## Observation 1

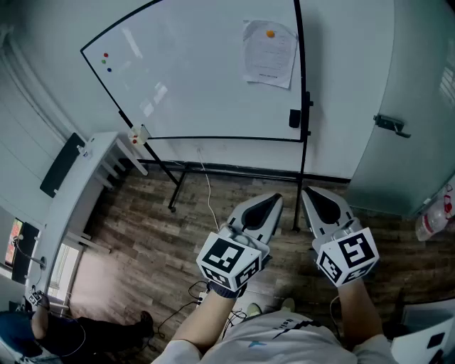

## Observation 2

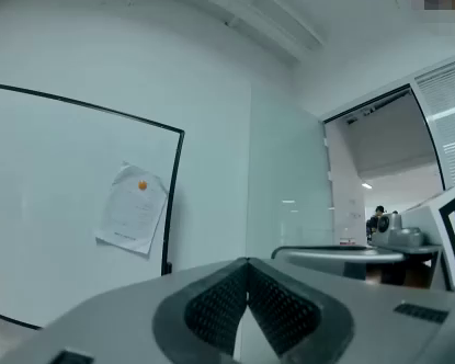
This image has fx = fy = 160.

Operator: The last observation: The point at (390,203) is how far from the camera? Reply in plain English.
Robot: That's 7.8 ft.
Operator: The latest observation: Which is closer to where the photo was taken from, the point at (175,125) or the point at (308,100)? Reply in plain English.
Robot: It looks like the point at (175,125) is nearer.
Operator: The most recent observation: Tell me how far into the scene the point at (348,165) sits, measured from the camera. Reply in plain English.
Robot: Roughly 7.7 ft.
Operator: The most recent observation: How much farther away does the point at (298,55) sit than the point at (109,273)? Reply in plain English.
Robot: I'd say 3.8 ft.
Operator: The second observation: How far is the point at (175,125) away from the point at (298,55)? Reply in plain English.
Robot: 6.0 ft or so.
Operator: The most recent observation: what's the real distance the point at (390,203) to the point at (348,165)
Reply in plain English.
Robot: Roughly 4.5 ft.
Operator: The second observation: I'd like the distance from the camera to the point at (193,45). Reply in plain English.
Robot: Around 4.0 ft.
